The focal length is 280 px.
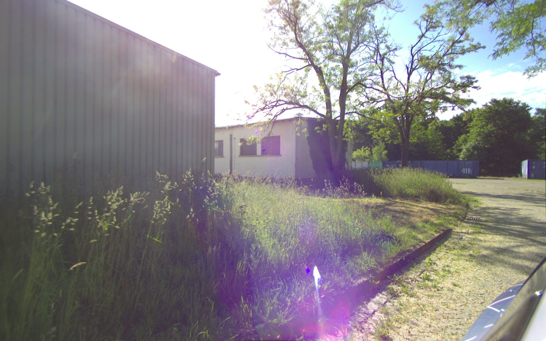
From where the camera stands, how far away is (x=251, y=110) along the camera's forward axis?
54.9 ft

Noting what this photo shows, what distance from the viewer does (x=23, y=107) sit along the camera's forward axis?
220 inches

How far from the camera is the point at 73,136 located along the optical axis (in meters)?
6.26

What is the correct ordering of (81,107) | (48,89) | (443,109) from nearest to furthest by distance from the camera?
(48,89) → (81,107) → (443,109)

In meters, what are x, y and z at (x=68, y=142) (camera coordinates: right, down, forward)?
(-4.40, -0.52, 6.20)

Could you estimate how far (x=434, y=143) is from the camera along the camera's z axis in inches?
2584

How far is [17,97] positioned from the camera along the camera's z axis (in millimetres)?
5516

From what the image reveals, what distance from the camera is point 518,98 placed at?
165 feet

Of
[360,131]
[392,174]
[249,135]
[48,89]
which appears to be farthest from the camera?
[360,131]

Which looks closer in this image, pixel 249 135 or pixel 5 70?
pixel 5 70

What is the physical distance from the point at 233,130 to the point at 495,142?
52.5 m

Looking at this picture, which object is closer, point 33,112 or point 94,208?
point 94,208

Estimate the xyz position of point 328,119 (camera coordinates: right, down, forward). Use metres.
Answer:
(3.79, -2.95, 18.09)

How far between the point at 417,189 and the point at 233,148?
45.7 ft

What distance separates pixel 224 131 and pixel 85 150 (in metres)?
17.4

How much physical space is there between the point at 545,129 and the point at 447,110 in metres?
59.9

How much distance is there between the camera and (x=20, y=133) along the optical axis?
557 centimetres

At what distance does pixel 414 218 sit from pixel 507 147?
59.6 meters

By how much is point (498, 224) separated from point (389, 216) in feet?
9.28

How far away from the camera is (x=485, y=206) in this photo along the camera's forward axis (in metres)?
11.8

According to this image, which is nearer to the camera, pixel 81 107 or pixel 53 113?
pixel 53 113

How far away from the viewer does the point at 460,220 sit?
8.58 m

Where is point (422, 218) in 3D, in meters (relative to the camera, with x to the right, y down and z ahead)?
(4.49, 1.45, 8.26)
